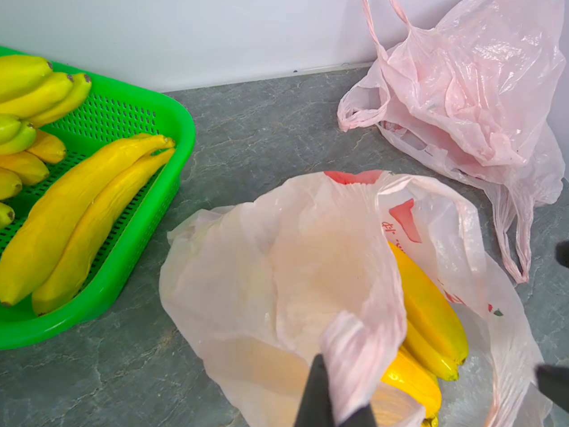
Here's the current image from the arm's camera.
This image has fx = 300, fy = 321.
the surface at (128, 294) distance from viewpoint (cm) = 36.4
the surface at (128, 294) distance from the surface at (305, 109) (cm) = 36.7
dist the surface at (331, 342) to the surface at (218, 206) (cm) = 35.1
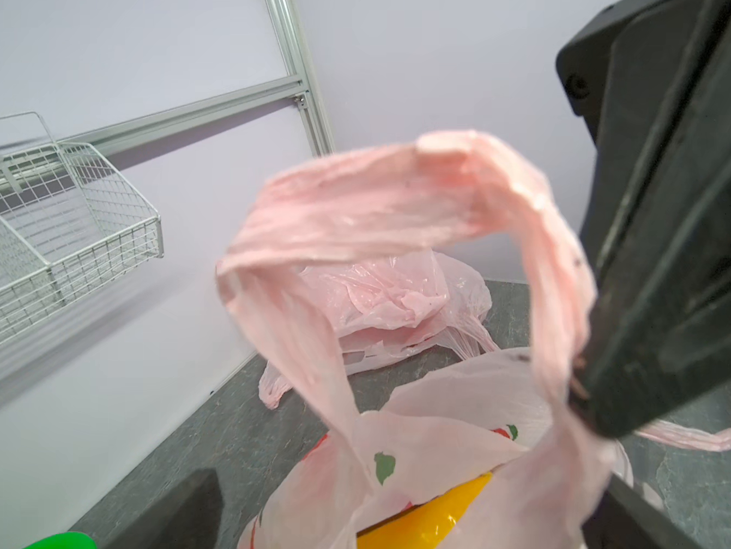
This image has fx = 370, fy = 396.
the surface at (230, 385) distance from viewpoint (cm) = 64.2
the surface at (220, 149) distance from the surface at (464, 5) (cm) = 46.2
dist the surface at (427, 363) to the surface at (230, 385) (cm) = 33.9
